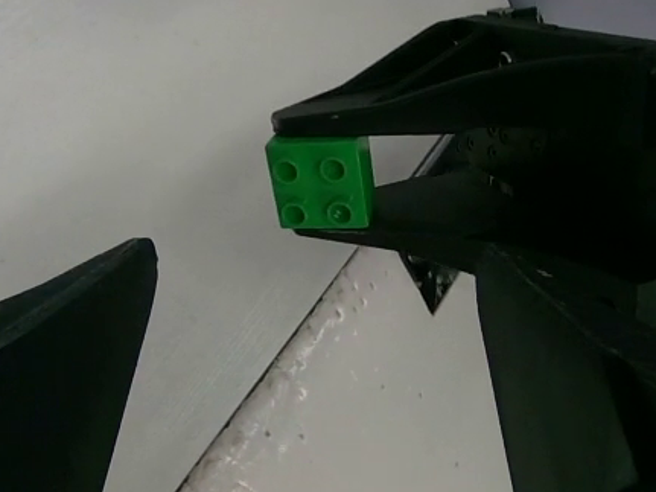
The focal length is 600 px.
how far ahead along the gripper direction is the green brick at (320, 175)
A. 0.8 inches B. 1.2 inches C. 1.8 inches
C

